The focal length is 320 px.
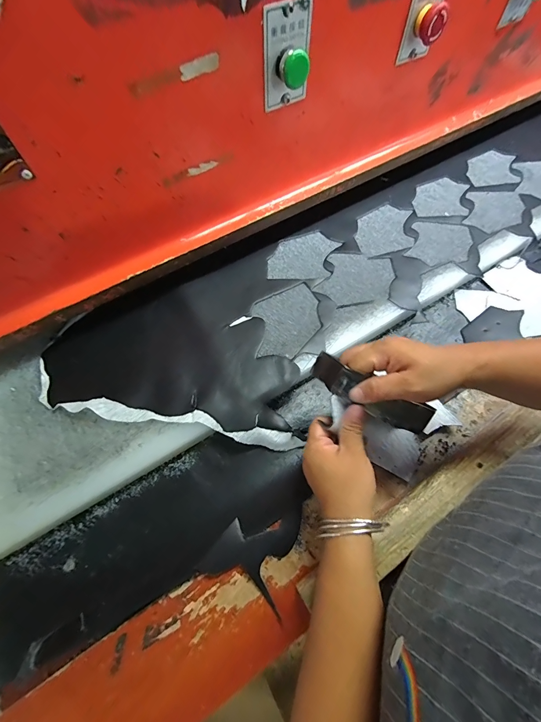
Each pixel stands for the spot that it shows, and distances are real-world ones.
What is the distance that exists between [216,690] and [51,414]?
35.9cm

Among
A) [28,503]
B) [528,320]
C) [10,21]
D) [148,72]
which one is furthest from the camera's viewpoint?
[528,320]

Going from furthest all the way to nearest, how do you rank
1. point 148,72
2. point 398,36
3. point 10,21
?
point 398,36 > point 148,72 > point 10,21

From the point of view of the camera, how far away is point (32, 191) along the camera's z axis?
318mm

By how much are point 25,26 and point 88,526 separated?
481 mm

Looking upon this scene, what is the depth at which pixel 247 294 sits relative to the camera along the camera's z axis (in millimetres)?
509

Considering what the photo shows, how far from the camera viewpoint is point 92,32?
0.844 feet

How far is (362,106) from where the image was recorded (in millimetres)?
472

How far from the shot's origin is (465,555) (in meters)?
0.200

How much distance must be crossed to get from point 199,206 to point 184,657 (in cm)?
52.4

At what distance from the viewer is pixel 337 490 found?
302 mm

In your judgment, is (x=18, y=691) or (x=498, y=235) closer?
(x=18, y=691)

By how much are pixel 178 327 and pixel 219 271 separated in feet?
0.408

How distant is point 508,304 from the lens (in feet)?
1.754

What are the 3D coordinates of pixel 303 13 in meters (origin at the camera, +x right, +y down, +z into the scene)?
(0.034, -0.360, 0.332)

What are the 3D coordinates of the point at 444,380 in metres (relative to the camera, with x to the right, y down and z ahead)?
(0.161, 0.018, 0.295)

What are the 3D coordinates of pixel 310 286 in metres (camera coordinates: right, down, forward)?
(0.064, -0.121, 0.518)

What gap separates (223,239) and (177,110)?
0.170 metres

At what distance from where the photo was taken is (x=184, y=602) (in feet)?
1.137

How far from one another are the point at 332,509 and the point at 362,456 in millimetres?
59

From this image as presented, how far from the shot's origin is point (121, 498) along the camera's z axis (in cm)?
40.9

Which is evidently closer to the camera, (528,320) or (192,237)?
(192,237)
